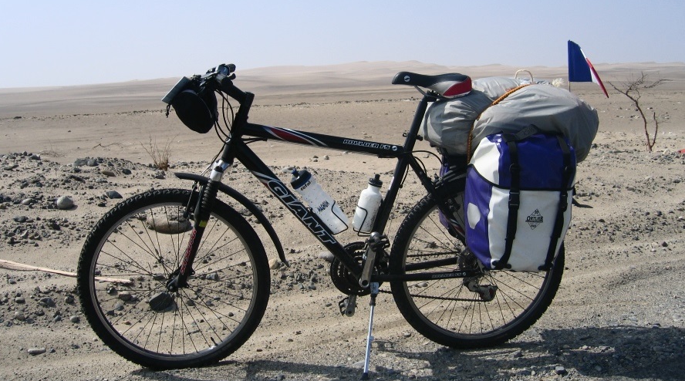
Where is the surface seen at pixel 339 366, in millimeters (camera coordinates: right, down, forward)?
(-16, 1008, 3820)

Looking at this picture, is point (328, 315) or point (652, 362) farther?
point (328, 315)

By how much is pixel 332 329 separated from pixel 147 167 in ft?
16.6

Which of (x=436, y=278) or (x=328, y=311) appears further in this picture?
(x=328, y=311)

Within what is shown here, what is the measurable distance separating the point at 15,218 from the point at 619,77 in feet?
197

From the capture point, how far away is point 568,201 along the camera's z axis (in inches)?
139

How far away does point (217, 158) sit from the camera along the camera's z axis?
375 centimetres

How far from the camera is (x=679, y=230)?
655 cm

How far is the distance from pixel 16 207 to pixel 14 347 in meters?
2.59

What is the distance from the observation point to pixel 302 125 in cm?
1928

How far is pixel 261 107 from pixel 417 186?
19.0 metres

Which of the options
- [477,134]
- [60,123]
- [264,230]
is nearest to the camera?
[477,134]

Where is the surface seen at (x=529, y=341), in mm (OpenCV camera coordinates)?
(1157, 933, 4136)

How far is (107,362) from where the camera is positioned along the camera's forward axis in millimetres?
3914

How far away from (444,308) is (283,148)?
9.44 m

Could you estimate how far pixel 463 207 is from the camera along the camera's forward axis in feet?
12.9

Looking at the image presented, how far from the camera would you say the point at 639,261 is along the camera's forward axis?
5.75 metres

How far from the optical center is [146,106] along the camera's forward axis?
31.7 meters

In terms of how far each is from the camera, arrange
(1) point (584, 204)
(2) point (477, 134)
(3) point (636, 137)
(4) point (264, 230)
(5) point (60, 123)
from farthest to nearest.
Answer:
(5) point (60, 123) → (3) point (636, 137) → (1) point (584, 204) → (4) point (264, 230) → (2) point (477, 134)

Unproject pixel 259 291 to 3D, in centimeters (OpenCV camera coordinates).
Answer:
(-47, 58, 381)

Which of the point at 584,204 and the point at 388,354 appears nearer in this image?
the point at 388,354

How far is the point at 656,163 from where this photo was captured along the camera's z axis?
9419 millimetres

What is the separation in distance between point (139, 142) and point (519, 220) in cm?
1375
